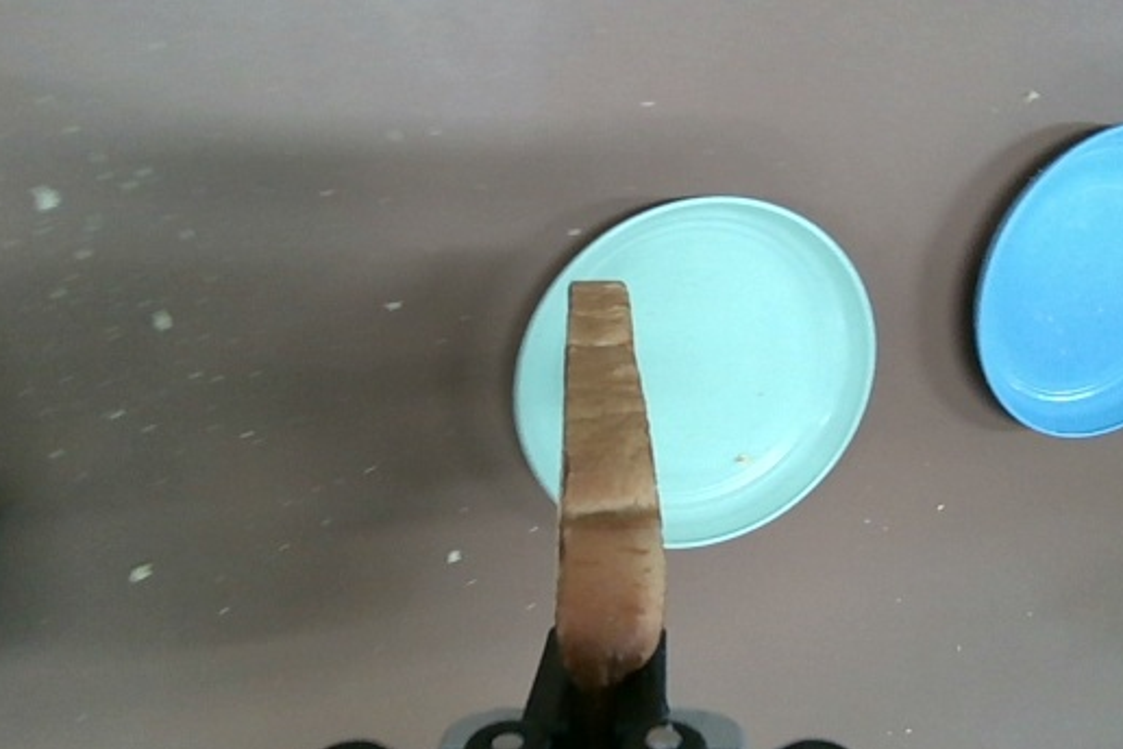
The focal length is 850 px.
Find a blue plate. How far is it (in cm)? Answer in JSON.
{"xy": [1113, 279], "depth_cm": 52.4}
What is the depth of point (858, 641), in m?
0.58
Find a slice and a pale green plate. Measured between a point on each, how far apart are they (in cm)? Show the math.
Slice: at (610, 488), depth ≈ 14.6 cm
Pale green plate: at (706, 371), depth ≈ 46.4 cm
Offset across the image ≈ 3.8 cm
Depth offset = 46.4 − 14.6 = 31.8 cm
Total distance = √(offset across the image² + depth offset²) = √(3.8² + 31.8²) = 32.0 cm
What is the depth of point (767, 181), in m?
0.44
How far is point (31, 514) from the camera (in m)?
0.39
